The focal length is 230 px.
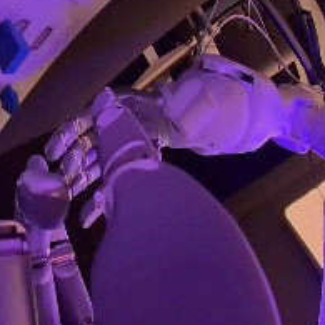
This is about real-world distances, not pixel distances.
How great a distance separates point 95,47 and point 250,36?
130.3cm

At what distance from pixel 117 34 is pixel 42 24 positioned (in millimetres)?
212

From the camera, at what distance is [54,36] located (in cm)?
18.9

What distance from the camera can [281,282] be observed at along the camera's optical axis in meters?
1.98

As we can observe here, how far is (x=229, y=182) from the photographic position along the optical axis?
3.40 meters

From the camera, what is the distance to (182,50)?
1523mm

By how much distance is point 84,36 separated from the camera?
0.27m

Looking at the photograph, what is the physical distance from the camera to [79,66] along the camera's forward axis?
0.35m

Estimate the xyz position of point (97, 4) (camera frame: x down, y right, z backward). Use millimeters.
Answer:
(-137, -60, -214)

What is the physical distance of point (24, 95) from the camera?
0.868ft

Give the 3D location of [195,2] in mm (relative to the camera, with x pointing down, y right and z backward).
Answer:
(-307, 94, -509)

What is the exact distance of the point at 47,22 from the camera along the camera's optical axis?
164 mm

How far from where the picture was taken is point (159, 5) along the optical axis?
37.4 centimetres

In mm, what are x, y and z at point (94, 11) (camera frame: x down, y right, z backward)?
(-136, -67, -222)
